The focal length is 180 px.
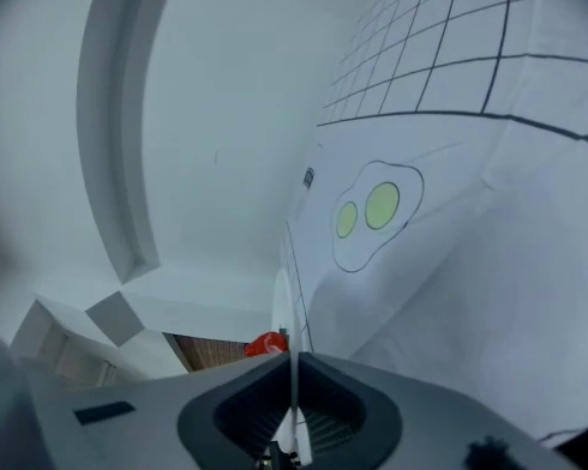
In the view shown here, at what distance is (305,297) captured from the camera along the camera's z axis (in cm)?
28.6

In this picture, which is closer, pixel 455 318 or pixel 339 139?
pixel 455 318

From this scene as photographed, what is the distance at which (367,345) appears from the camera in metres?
0.12

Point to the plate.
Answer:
[285,297]

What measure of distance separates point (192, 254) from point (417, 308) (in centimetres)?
83.7

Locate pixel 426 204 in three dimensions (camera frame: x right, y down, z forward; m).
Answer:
(0.082, -0.021, 0.099)

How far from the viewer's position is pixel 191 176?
565mm

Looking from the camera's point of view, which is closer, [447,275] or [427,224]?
[447,275]

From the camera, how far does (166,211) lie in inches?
24.38

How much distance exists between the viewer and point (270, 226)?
70.0 cm

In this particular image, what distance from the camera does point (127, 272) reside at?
0.65 meters

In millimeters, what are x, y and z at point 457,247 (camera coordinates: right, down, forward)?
(82, 4, 73)

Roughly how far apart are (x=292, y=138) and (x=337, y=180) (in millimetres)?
356

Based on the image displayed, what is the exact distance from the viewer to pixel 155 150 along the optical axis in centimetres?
49.8

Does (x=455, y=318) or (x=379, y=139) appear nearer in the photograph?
(x=455, y=318)

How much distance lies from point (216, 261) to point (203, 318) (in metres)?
0.27

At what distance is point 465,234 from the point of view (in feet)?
0.23

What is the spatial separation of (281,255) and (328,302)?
1.305ft
